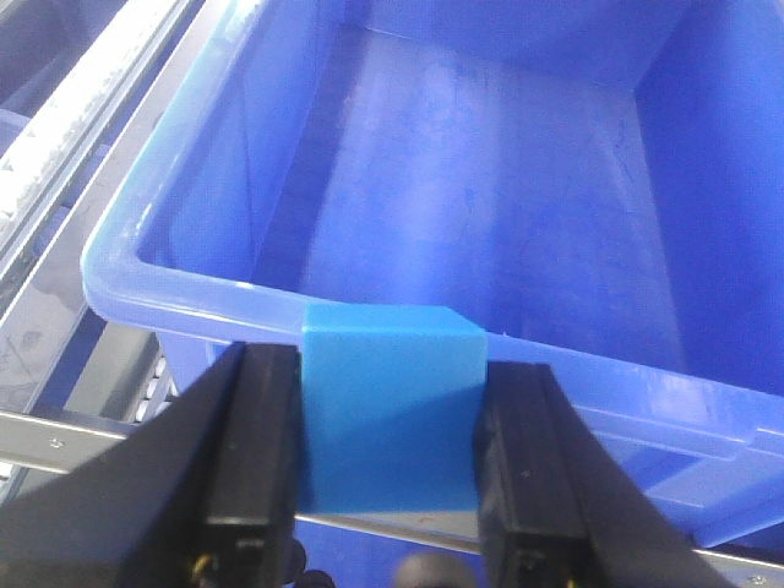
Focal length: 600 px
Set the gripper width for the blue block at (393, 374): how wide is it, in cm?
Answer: 3.1cm
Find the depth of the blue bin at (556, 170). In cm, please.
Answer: 53.0cm
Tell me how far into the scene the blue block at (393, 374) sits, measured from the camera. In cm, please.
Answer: 10.5cm
